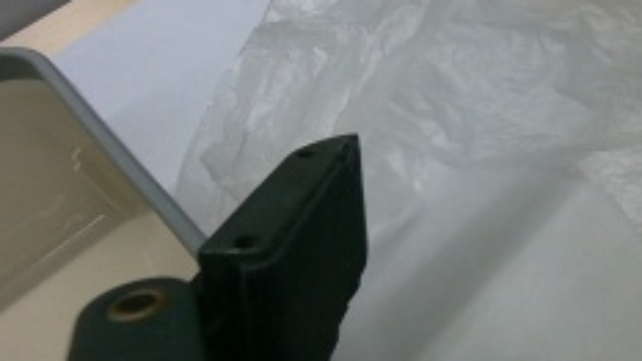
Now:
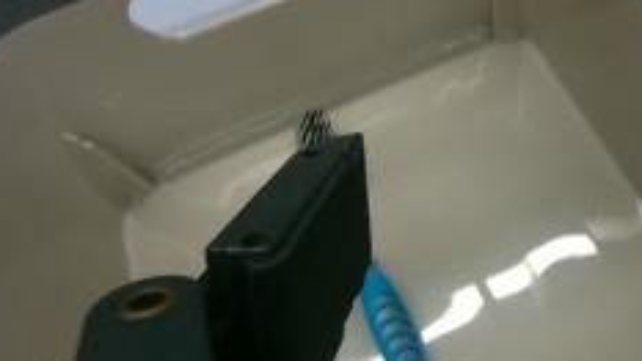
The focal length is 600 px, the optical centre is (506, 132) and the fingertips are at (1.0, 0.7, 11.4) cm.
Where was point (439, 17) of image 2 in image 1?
[52, 218]
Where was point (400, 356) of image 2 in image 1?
out of view
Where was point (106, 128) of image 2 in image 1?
out of view
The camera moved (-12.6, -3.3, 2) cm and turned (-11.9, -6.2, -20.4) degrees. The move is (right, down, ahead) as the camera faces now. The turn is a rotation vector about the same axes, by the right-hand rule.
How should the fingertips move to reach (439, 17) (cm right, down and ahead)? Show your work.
In image 1: (52, 218)
Lens distortion: small
Corrected for the turn = (52, 218) rotated by (11.9, 6.2, 20.4) degrees = (159, -50)
Disparity in x = 159 - 439 = -280 px
Pixels from centre = 159 - 506 = -347 px
Depth = (focal length * move right - pixels from centre * move ahead) / disparity = (600 * (-12.6) - (-347) * 2) / (-280) = (-7560 - (-694)) / (-280) = -6866 / (-280) = 24.5 cm
Right of the camera = (x - centre x) * depth / focal length = (439 - 506) * 24.5 / 600 = -2.7 cm
Down from the camera = (y - centre y) * depth / focal length = (17 - 132) * 24.5 / 600 = -4.7 cm
From the fingertips = (right, down, depth) - fingertips = (-2.7, -4.7, 24.5) - (1.0, 0.7, 11.4) = (-3.7, -5.4, 13.1) cm
Would the fingertips close on that exact spot? no
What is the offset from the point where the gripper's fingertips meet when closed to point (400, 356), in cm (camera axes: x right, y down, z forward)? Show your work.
In image 1: out of view, so can't triangulate
Depth by eye ≈ 17.7 cm
Right of the camera = (x - centre x) * depth / focal length = (400 - 506) * 17.7 / 600 = -3.1 cm
Down from the camera = (y - centre y) * depth / focal length = (356 - 132) * 17.7 / 600 = 6.6 cm
From the fingertips = (right, down, depth) - fingertips = (-3.1, 6.6, 17.7) - (1.0, 0.7, 11.4) = (-4.1, 5.9, 6.3) cm
Would the fingertips close on that exact spot? no
